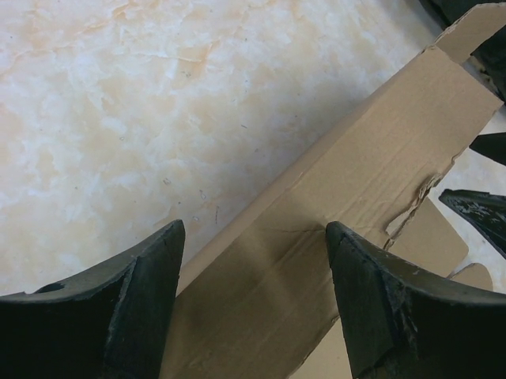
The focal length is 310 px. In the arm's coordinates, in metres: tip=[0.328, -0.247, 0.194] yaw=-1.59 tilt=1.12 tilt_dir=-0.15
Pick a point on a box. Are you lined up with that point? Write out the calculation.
Box: at (255, 308)
Spot straight below the gripper: (258, 229)
Error right in the image: about -0.001 m
Error up in the image: about -0.036 m
Image right, in the arm's axes = (cos(yaw), sin(yaw)) = (cos(-1.59), sin(-1.59)) = (-0.019, -1.000)
Image up, in the arm's axes = (-sin(yaw), cos(yaw)) = (1.000, -0.019)
Move = error right * image right + error up * image up = -0.001 * (-0.019, -1.000) + (-0.036) * (1.000, -0.019) = (-0.036, 0.002) m
Target = tip + move = (0.328, -0.247) + (-0.036, 0.002) = (0.292, -0.245) m
Length of the move = sqrt((-0.036)^2 + 0.002^2) = 0.036 m
Lined up (within 0.02 m)? 0.036 >= 0.02, so no
